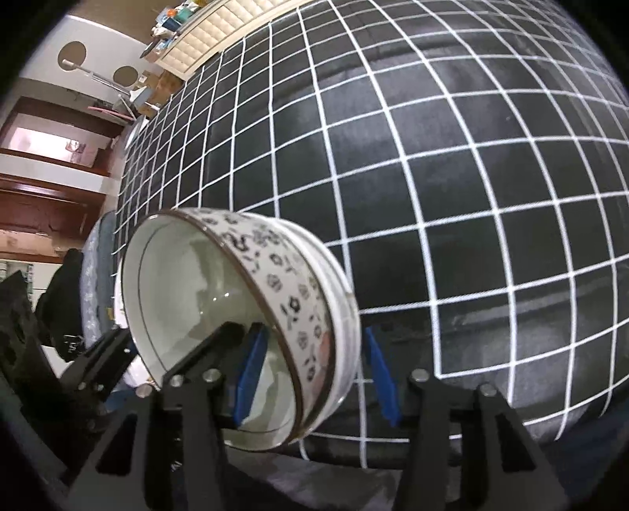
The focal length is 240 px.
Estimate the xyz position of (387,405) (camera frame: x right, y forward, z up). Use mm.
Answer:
(26, 71, -49)

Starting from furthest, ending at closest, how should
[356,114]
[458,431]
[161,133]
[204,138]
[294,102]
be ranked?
[161,133] → [204,138] → [294,102] → [356,114] → [458,431]

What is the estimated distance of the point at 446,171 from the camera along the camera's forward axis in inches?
4.89

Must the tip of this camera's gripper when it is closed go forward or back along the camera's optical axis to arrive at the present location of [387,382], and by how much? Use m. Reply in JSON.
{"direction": "back", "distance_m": 0.053}

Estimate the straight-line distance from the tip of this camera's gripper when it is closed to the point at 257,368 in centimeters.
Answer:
4.7

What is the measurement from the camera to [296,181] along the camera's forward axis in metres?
0.173

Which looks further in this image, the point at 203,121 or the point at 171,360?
the point at 203,121

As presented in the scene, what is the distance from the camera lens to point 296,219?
17.1cm

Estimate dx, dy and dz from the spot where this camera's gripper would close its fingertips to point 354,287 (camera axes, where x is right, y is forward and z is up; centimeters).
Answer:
(2.3, 1.9, 2.4)

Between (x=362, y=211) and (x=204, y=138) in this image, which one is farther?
(x=204, y=138)

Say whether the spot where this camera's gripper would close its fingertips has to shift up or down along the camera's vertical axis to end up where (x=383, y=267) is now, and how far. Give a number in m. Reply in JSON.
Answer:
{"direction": "up", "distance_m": 0.036}

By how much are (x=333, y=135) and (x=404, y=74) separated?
0.277 ft

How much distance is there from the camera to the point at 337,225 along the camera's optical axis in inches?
6.13

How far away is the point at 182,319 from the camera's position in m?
0.120

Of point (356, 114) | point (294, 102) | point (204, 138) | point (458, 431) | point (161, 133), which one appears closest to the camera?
point (458, 431)

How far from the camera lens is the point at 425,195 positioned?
130mm

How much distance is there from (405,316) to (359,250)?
0.049m

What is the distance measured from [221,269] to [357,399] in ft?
0.386

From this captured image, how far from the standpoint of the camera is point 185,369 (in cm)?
8.3

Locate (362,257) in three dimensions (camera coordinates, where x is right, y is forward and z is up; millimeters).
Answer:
(29, 147, 6)

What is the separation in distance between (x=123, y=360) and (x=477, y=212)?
24.4 centimetres

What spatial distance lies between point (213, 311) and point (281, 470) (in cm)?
16.4

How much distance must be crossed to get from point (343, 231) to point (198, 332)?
0.110m

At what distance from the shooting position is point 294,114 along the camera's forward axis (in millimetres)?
180

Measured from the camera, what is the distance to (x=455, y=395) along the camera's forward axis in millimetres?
64

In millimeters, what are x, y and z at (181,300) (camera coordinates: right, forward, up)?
(-74, 119, -19)

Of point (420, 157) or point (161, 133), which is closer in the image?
point (420, 157)
